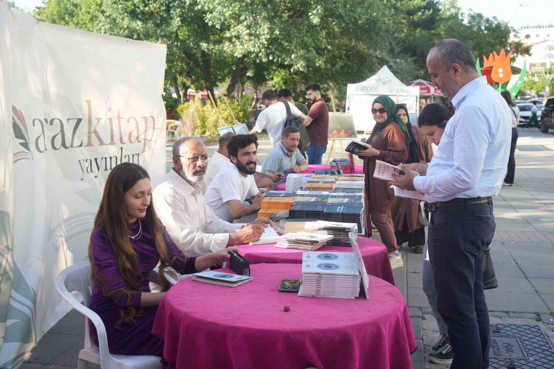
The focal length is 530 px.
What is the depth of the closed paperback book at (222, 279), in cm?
293.4
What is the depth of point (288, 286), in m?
2.826
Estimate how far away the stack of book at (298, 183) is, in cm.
554.7
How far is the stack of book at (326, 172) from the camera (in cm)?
658.6
